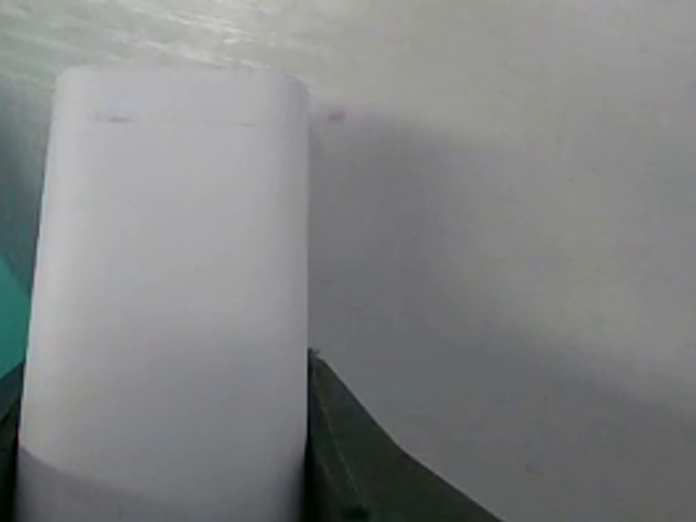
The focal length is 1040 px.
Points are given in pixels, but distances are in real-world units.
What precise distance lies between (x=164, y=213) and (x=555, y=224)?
77 mm

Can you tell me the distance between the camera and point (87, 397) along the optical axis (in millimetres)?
107

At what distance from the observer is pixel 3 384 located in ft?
0.407

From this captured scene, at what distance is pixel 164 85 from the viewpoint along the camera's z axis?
0.116 meters

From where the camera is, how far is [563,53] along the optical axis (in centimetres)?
16.3

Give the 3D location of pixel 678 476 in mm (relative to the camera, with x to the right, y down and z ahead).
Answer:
(53, 35, 174)

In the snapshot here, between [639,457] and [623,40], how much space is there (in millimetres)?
67

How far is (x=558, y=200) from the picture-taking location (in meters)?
0.168

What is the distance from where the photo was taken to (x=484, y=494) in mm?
180

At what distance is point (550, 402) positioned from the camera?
0.175 metres

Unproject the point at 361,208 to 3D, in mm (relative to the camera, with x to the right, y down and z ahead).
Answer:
(2, -9, 172)

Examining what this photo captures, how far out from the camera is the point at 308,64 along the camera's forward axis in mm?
169

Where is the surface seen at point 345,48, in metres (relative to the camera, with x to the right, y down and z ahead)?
(-0.001, -0.034, 0.167)

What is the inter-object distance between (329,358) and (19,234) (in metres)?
0.060

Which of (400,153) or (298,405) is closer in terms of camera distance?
(298,405)

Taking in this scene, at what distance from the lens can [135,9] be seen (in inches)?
6.72

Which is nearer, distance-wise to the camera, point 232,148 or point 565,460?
point 232,148

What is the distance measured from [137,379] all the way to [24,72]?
8.9 cm

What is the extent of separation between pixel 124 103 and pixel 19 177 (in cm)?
7.3

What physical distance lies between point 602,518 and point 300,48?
0.092 m

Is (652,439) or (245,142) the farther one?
(652,439)
